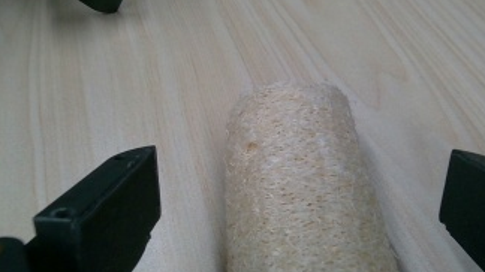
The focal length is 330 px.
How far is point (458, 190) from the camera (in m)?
0.082
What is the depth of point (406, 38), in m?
0.172
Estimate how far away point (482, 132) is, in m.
0.144
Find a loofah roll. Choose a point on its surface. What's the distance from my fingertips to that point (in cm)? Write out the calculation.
Where the fingertips would meet: pixel (293, 156), depth ≈ 11.2 cm
Loofah roll: pixel (310, 266), depth ≈ 7.7 cm
Ahead = object depth - fingertip depth = 7.7 - 11.2 = -3.5 cm
Right of the fingertips ≈ 0.1 cm
Down from the fingertips ≈ 2.4 cm
Straight-line distance = √(ahead² + right² + down²) = √((-3.5)² + 0.1² + 2.4²) = 4.2 cm
